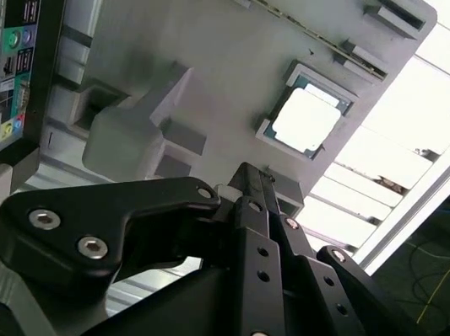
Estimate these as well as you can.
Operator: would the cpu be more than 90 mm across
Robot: no
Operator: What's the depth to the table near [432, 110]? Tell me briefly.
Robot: It's about 273 mm away.
